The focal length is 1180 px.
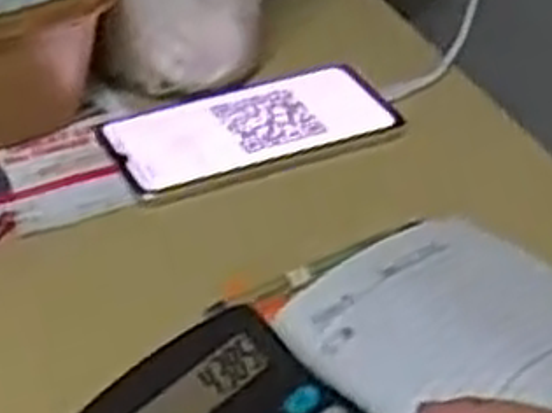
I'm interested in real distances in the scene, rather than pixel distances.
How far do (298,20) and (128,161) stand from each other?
257 mm

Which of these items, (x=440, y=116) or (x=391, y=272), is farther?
(x=440, y=116)

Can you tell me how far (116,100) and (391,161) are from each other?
0.165 meters

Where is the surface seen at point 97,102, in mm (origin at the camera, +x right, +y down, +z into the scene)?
(-103, -60, 680)

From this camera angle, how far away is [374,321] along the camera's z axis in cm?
50.9

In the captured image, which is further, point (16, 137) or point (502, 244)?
point (16, 137)

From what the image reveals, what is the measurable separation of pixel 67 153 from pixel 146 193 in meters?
0.058

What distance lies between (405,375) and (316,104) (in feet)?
0.708

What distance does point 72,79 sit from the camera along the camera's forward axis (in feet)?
2.099

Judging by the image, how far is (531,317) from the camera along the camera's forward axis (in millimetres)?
530

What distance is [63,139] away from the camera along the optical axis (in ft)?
2.119

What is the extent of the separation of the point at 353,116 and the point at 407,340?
0.609ft

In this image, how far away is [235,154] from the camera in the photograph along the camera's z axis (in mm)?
633

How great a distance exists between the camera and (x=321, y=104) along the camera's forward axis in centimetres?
66.5

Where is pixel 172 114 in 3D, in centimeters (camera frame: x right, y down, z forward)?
(-5.8, -5.1, 65.7)

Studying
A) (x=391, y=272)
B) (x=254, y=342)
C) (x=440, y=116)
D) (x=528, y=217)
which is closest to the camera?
(x=254, y=342)

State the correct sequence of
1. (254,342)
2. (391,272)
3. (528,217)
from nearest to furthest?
(254,342) < (391,272) < (528,217)

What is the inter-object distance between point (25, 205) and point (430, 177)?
21.1 cm

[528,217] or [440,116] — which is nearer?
[528,217]

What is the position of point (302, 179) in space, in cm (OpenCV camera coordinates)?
(1.4, -1.4, 62.7)

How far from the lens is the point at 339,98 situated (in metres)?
0.669

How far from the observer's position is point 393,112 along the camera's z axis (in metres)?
0.661

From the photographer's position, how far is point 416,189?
2.035 ft
